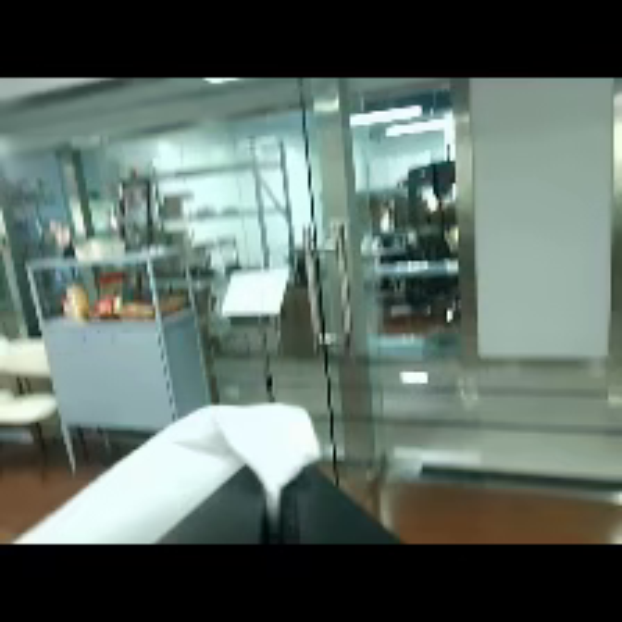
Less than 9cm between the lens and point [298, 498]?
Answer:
nope
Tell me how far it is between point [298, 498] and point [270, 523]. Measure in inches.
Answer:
0.4in or so.
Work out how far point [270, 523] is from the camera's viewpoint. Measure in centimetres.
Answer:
16.3cm, roughly.
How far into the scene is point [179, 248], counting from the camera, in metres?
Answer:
It's roughly 3.877m from the lens.
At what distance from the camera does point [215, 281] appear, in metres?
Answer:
I'd say 3.830m.
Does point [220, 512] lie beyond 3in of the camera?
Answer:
yep
